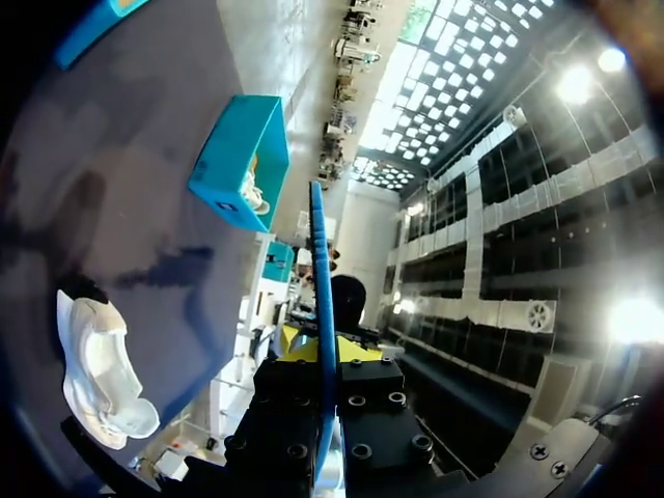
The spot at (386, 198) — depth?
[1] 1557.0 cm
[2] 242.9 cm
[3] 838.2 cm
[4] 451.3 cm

[3]

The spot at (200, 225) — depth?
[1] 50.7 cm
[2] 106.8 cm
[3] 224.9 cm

[1]

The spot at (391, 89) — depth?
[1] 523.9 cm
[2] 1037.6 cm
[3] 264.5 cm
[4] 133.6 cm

[1]

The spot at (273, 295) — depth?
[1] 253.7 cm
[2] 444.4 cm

[2]

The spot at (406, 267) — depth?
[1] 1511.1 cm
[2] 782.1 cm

[2]

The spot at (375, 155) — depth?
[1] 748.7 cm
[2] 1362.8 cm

[1]

